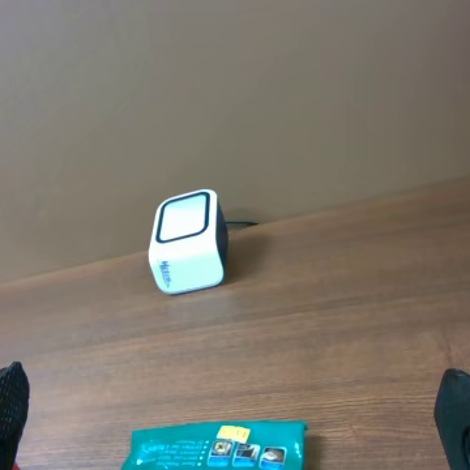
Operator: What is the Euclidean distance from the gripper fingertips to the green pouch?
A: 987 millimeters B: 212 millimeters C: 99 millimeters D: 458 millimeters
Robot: B: 212 millimeters
